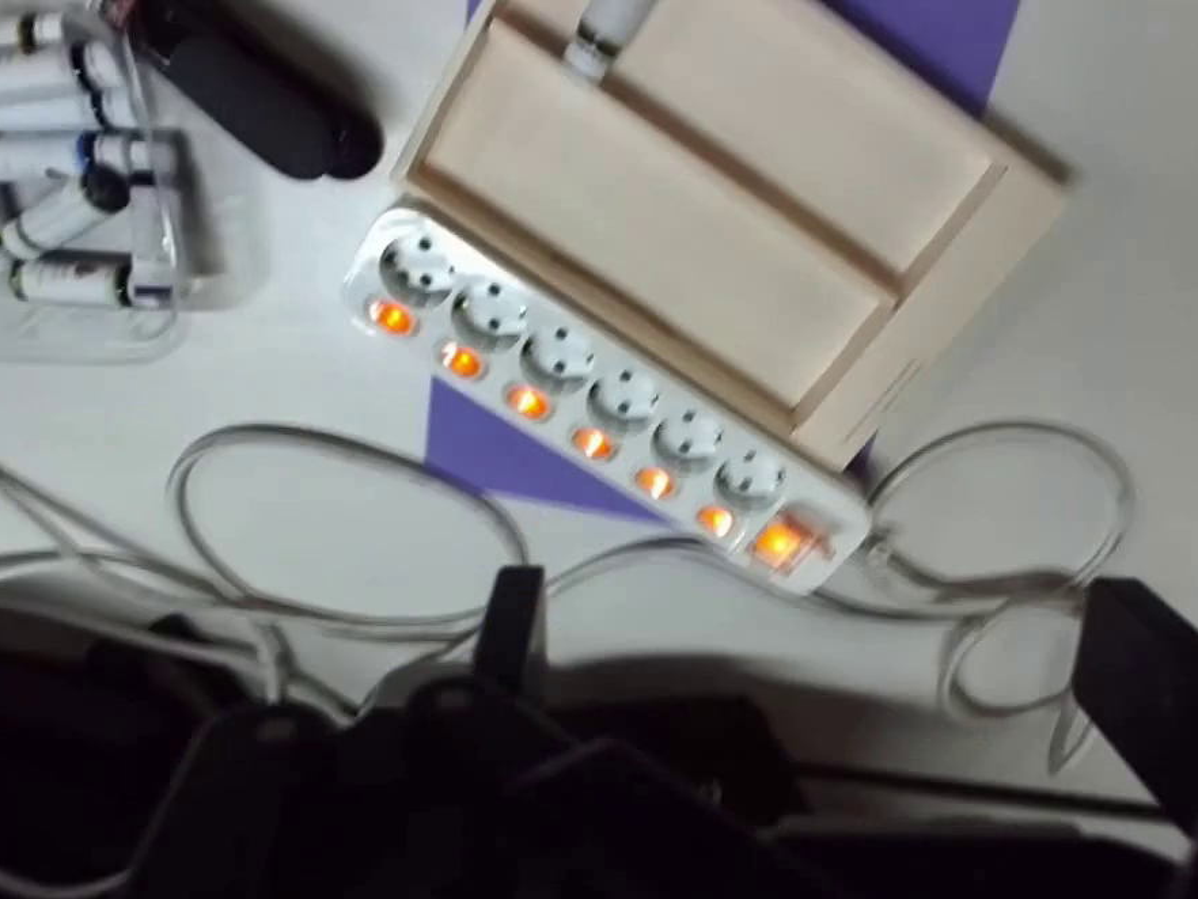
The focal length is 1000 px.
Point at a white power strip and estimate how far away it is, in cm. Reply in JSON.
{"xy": [533, 361], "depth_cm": 53.6}
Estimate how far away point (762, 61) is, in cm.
48.0
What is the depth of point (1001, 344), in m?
0.55
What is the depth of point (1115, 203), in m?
0.51
